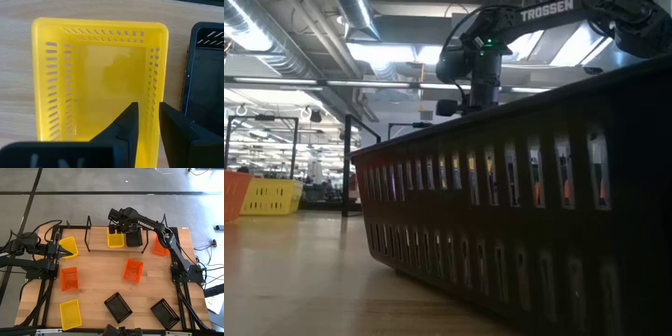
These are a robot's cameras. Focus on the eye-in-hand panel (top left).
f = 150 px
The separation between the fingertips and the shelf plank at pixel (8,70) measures 0.20 meters.
